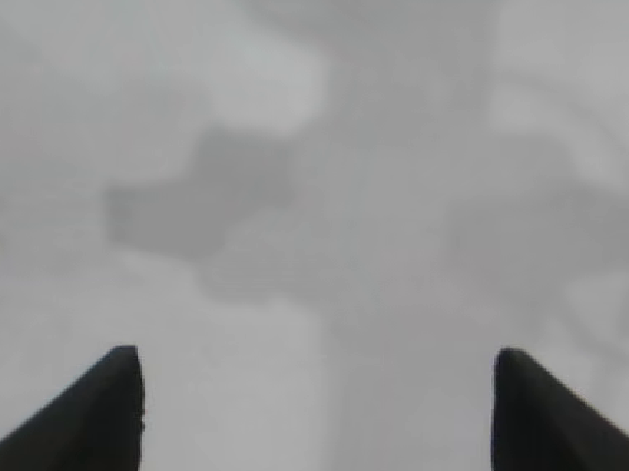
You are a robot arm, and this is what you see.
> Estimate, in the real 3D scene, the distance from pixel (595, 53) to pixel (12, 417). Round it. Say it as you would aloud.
nine inches
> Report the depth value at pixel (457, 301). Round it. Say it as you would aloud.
ten inches
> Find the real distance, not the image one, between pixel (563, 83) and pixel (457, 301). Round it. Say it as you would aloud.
three inches
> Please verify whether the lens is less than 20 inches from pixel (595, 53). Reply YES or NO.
YES
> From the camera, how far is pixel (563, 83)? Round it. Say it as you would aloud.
nine inches
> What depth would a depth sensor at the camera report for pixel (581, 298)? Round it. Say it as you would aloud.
ten inches
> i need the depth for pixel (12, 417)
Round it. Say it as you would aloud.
ten inches
